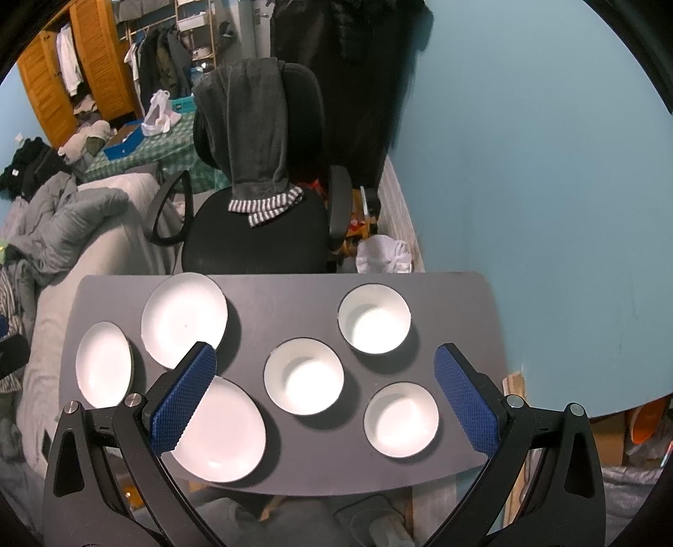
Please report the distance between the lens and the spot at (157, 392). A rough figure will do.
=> 3 in
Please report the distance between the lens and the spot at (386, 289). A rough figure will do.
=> 15 in
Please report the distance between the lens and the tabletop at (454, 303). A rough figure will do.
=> 18 in
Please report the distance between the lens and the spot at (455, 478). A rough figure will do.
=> 12 in
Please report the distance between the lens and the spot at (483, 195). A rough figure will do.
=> 18 in
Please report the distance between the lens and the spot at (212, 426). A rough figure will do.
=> 13 in
